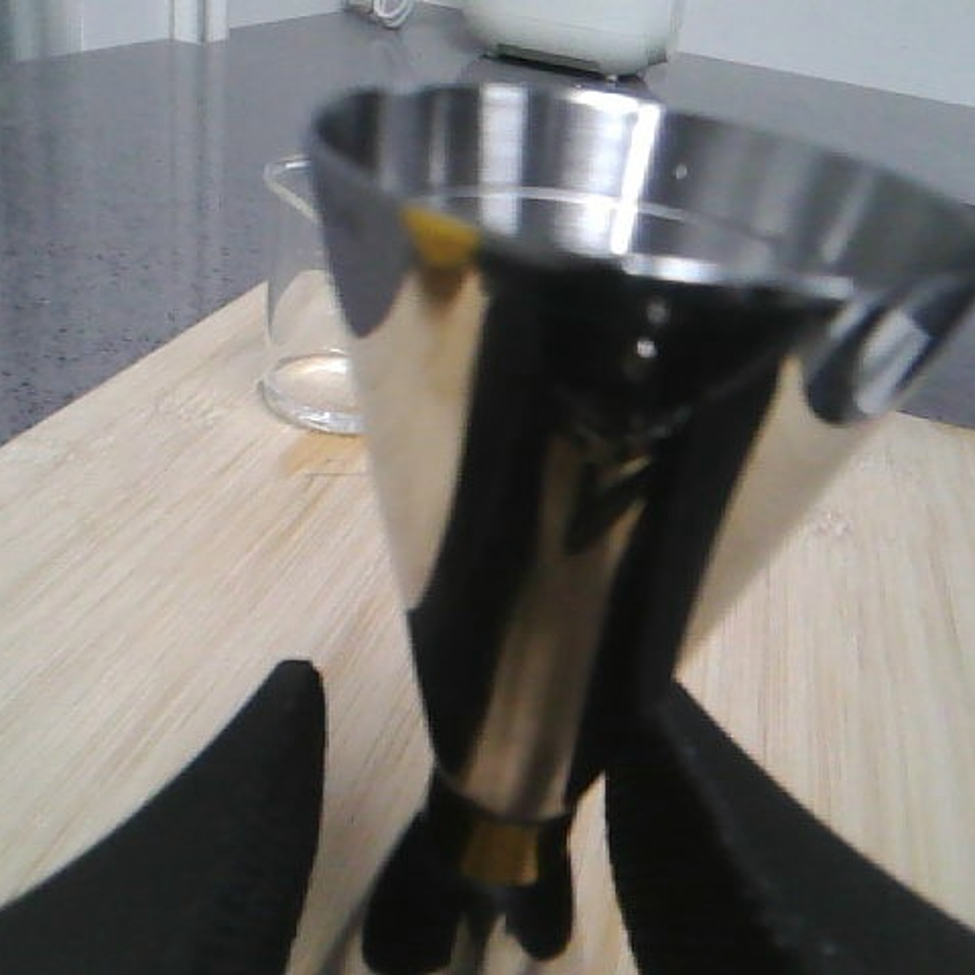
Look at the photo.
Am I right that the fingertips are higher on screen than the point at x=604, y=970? Yes.
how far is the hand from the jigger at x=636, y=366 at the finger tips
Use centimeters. Looks like 7.2 cm.
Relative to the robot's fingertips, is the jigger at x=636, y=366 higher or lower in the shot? In the shot, the jigger at x=636, y=366 appears higher than the robot's fingertips.
